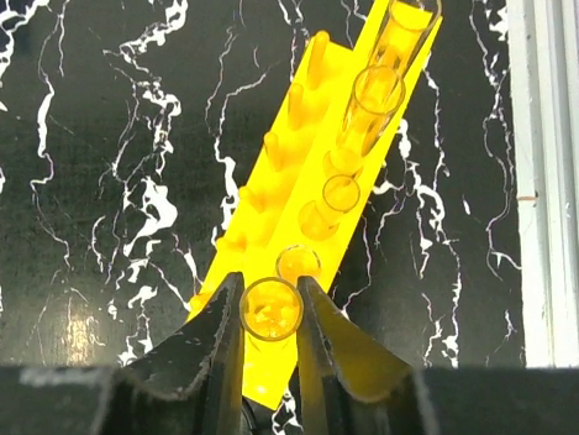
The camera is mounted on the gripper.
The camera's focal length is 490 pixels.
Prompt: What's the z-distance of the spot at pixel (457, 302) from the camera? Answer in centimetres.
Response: about 34.0 cm

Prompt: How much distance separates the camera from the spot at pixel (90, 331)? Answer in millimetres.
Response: about 339 mm

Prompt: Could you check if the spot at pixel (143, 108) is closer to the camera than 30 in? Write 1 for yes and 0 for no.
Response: 1

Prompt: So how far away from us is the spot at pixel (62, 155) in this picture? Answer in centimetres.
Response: about 35.5 cm

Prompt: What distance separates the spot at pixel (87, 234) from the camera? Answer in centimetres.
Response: about 34.8 cm

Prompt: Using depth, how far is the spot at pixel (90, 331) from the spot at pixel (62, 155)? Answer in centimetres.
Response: about 13.2 cm

